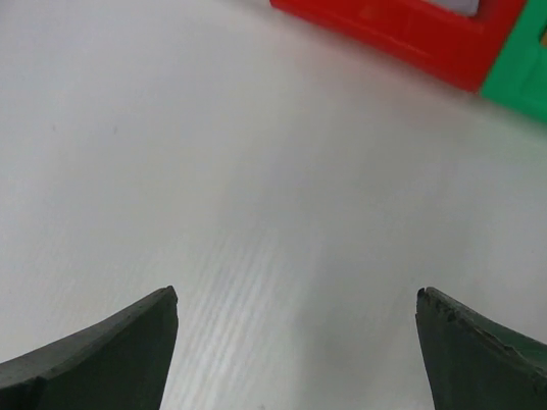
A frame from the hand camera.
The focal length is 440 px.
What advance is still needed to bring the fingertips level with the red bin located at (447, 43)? It's 4.8 inches.
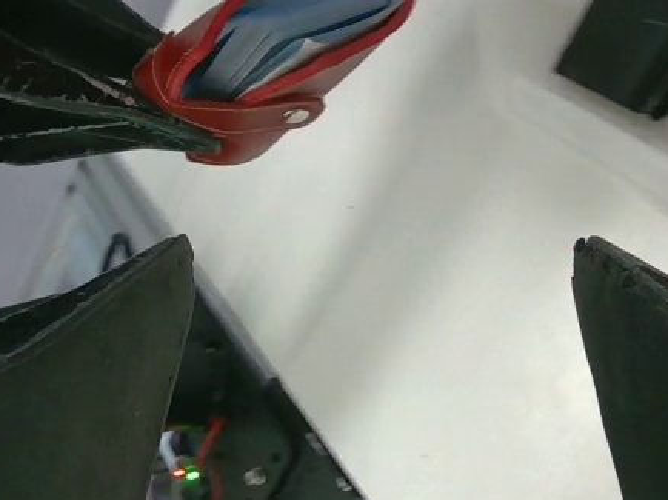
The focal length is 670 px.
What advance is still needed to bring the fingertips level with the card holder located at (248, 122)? It's 3.0 inches.
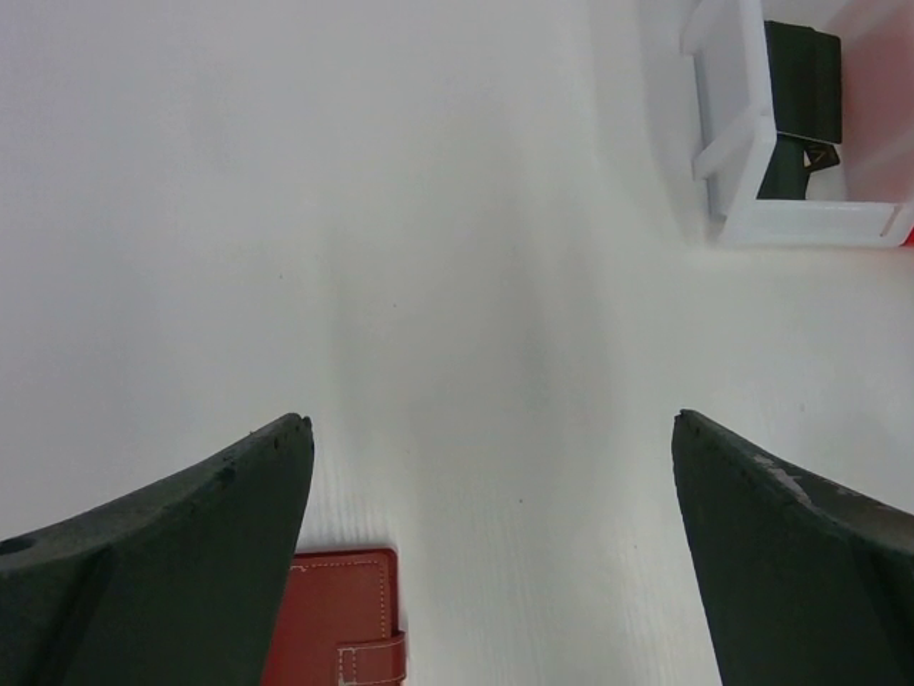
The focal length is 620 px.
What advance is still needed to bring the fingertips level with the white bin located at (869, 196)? It's 9.4 inches.
